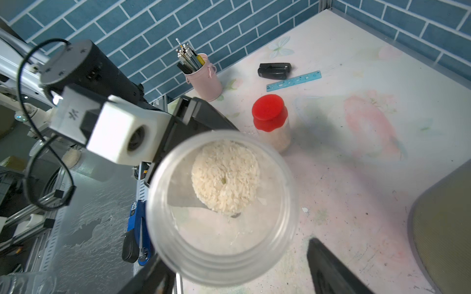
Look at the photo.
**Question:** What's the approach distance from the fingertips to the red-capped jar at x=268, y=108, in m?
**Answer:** 0.267

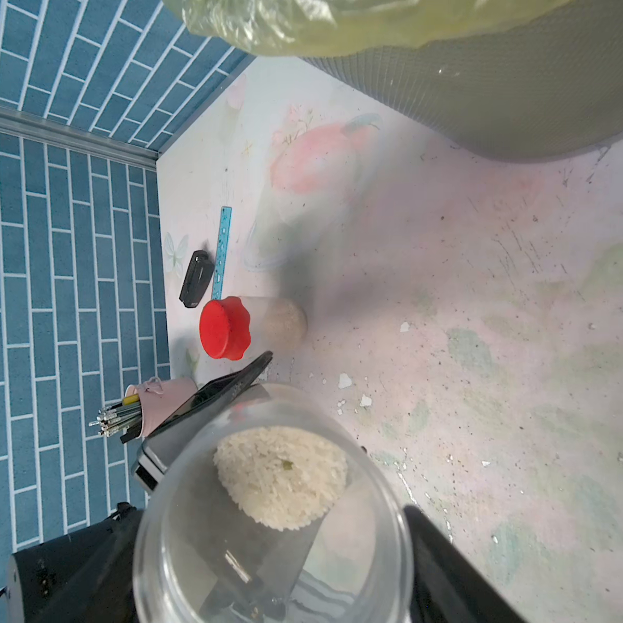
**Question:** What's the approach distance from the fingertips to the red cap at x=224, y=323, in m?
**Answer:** 0.287

